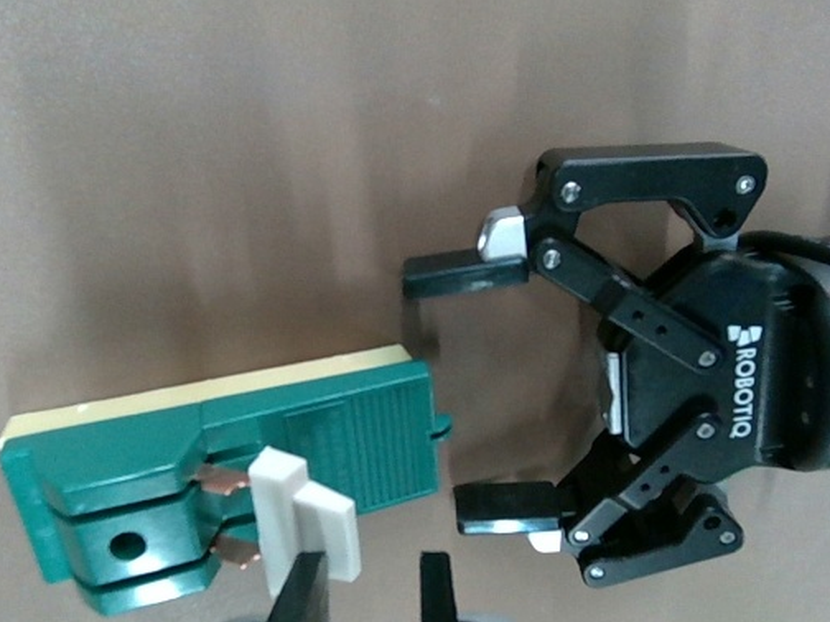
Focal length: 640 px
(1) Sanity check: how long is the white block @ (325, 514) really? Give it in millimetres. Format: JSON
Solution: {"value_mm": 24}
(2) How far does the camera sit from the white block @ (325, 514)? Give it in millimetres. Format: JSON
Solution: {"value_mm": 155}
